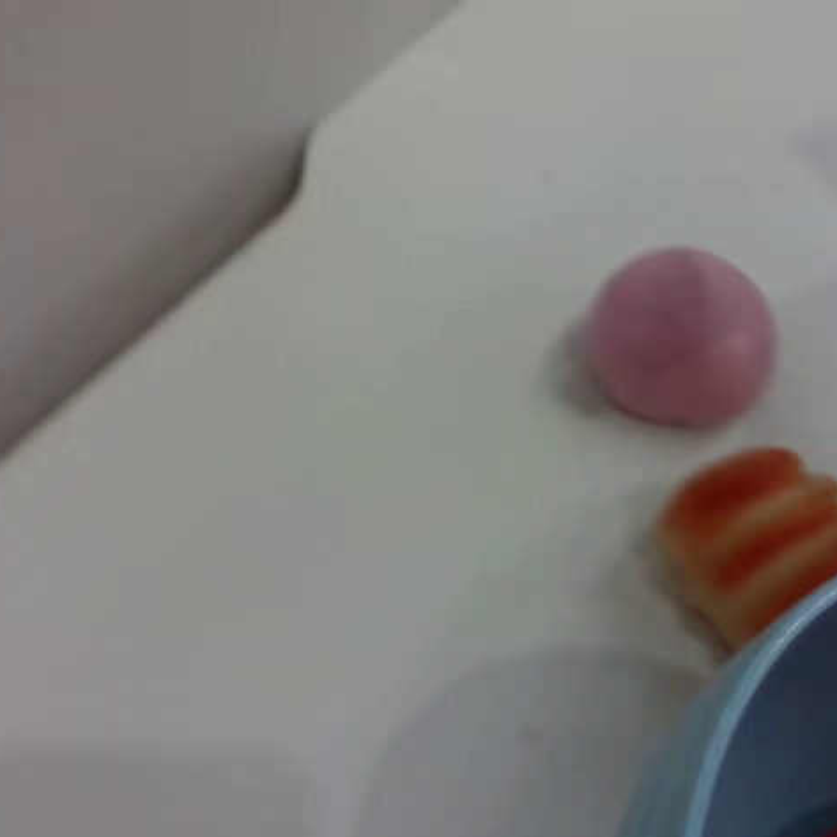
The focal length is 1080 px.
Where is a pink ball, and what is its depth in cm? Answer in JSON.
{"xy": [682, 344], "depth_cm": 37.1}
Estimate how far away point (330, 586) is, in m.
0.36
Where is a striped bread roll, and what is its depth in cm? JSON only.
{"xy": [756, 531], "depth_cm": 32.5}
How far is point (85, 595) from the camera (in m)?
0.36
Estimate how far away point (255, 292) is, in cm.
43.7
